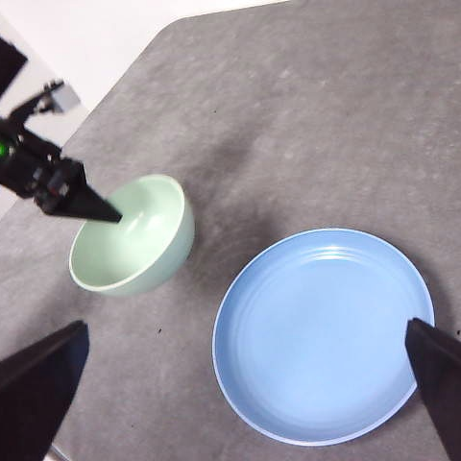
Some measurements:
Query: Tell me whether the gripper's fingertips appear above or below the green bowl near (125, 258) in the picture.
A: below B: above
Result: A: below
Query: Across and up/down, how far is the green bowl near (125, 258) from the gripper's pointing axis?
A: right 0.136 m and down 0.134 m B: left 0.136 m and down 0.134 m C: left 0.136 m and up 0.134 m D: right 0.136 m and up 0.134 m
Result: B: left 0.136 m and down 0.134 m
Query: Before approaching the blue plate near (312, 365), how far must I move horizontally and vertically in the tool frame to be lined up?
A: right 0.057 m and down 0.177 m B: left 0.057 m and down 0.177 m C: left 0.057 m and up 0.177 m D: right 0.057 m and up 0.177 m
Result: A: right 0.057 m and down 0.177 m
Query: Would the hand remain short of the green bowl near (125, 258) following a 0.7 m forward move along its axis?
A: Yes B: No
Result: B: No
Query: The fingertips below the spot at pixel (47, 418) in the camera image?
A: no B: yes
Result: A: no
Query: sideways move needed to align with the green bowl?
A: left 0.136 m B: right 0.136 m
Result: A: left 0.136 m
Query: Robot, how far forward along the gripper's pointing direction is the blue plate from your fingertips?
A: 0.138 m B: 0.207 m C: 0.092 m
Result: B: 0.207 m
